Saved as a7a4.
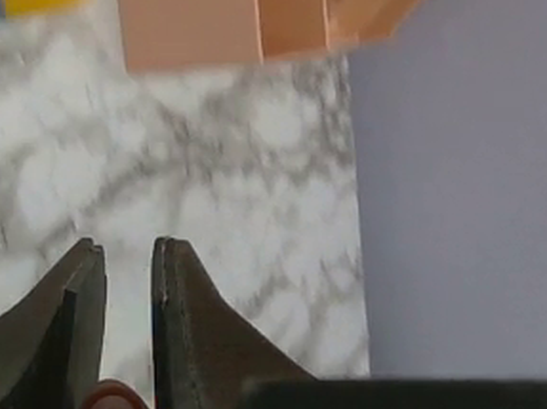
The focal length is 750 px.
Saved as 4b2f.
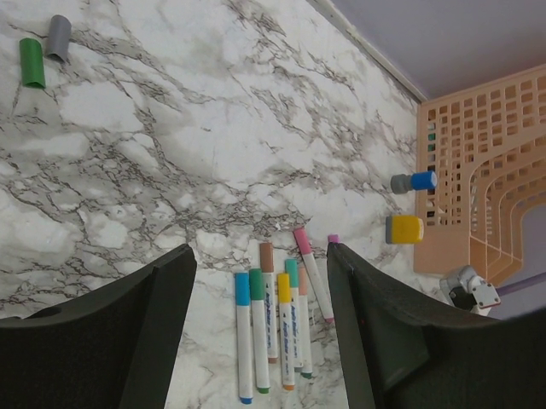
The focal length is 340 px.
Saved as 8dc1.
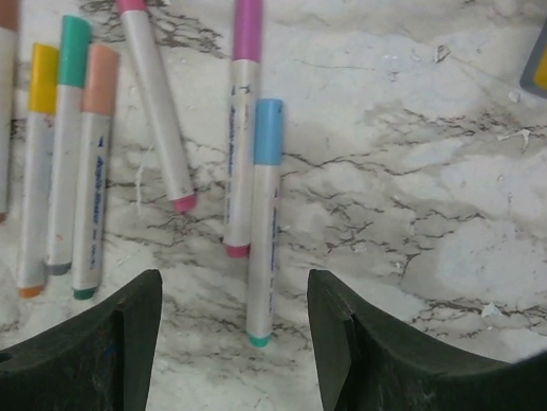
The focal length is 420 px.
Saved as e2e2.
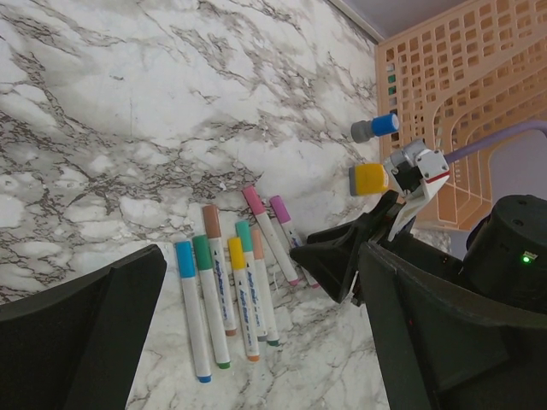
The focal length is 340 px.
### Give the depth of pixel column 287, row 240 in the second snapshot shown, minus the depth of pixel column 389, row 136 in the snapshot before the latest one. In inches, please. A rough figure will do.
7

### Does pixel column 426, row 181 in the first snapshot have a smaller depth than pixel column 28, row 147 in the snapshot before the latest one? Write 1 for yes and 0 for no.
0

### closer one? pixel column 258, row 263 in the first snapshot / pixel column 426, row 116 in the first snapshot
pixel column 258, row 263 in the first snapshot

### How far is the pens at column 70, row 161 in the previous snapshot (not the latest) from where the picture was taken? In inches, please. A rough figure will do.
8

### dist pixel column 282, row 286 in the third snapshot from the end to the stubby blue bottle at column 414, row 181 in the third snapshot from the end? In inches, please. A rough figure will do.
11

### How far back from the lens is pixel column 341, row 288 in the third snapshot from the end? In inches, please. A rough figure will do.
5

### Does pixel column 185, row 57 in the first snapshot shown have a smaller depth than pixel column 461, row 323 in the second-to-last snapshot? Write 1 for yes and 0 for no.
0

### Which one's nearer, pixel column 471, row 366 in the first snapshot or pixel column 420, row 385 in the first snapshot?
pixel column 420, row 385 in the first snapshot

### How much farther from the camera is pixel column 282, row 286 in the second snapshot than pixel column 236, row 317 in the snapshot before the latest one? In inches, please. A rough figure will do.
6

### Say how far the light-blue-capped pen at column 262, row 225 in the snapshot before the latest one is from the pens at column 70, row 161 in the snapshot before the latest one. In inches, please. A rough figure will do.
4

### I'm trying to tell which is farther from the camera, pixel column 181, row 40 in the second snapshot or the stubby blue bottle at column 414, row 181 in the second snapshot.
stubby blue bottle at column 414, row 181 in the second snapshot

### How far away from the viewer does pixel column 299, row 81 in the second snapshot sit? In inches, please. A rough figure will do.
16

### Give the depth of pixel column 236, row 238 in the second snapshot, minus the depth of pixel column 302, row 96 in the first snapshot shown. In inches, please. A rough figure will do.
-11

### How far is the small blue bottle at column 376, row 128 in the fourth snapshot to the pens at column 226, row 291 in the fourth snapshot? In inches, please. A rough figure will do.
13

